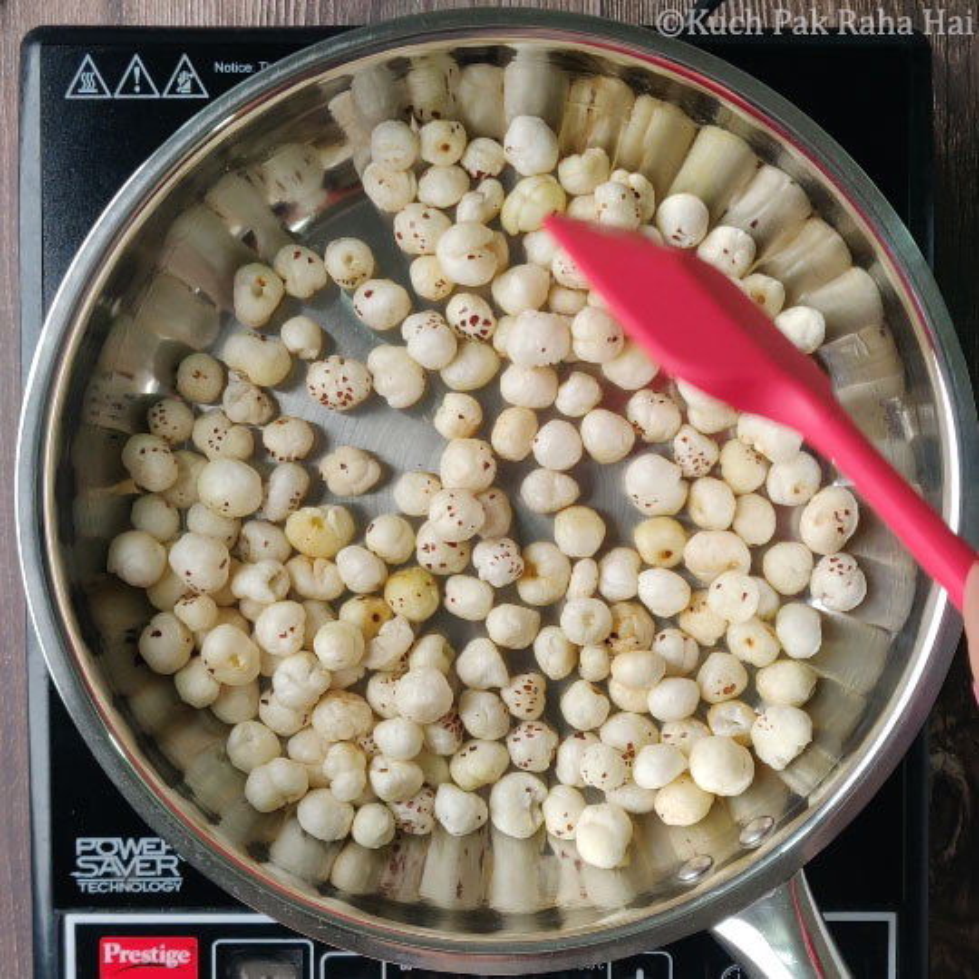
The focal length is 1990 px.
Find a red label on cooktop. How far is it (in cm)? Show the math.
Location: (147, 958)
Edge pixels: (98, 958), (196, 958)
Apparent size = 196 - 98 = 98 px
Actual size ≈ 3.1 cm
Distance from the camera = focal length × actual size / apparent size = 1990 × 3.1 / 98 = 62.9 cm
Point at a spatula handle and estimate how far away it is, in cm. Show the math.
Location: (894, 501)
Edge pixels: (816, 412), (965, 584)
Apparent size = √((965 - 816)² + (584 - 412)²) = 228 px
Actual size ≈ 6.0 cm
Distance from the camera = focal length × actual size / apparent size = 1990 × 6.0 / 228 = 52.4 cm
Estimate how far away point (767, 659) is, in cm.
63.4
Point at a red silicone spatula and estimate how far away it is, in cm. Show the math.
Location: (751, 372)
Edge pixels: (552, 216), (972, 564)
Apparent size = √((972 - 552)² + (564 - 216)²) = 545 px
Actual size ≈ 15.0 cm
Distance from the camera = focal length × actual size / apparent size = 1990 × 15.0 / 545 = 54.8 cm
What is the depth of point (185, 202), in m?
0.603
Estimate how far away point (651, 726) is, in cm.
64.1
